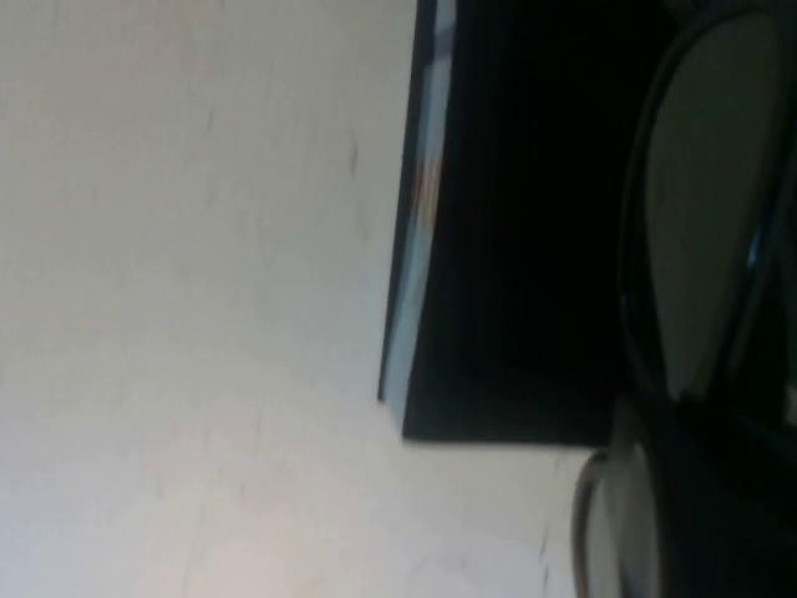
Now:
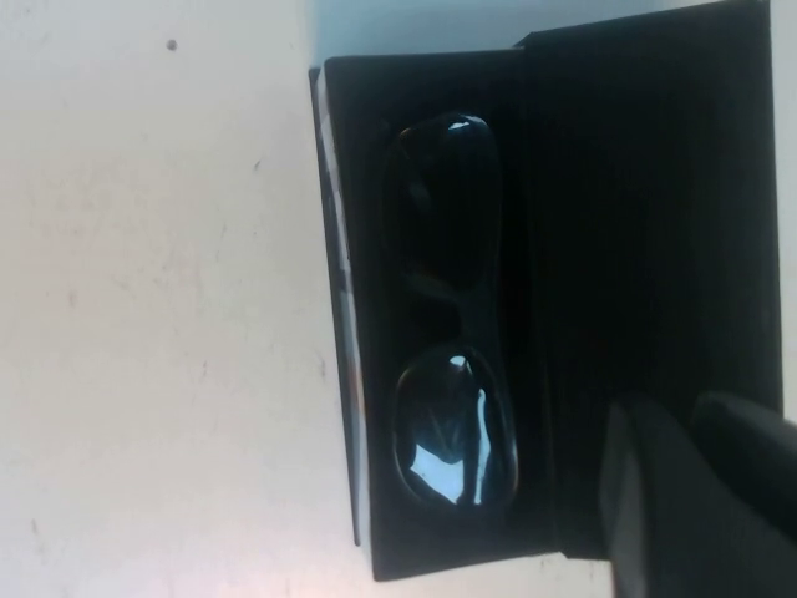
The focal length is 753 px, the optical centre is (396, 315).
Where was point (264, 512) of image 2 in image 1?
[254, 304]
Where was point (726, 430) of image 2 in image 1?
on the gripper
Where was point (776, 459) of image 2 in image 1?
on the gripper
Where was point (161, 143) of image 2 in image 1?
out of view
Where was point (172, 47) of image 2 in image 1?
out of view
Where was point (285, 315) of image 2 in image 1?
[321, 68]
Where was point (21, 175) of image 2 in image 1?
out of view
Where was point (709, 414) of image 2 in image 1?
on the gripper
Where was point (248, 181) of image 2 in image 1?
out of view
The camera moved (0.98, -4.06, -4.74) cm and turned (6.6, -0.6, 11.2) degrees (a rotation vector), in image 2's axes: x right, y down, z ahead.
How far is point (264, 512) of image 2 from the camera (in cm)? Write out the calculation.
Same point in image 1: (254, 304)
Lens distortion: small
With the camera's turn undone = (254, 304) rotated by (-6.6, 0.6, -11.2) degrees = (270, 418)
Shift in y = 418 - 512 = -94 px
Pixels from centre = 418 - 315 = 103 px
Depth = (focal length * move down - pixels from centre * move ahead) / shift = (753 * (-4.06) - 103 * (-4.74)) / (-94) = (-3057.18 - (-488.22)) / (-94) = -2568.96 / (-94) = 27.3 cm
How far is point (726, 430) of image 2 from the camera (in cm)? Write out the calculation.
Same point in image 1: it moves with the camera, so can't triangulate
Depth by eye: about 10.5 cm
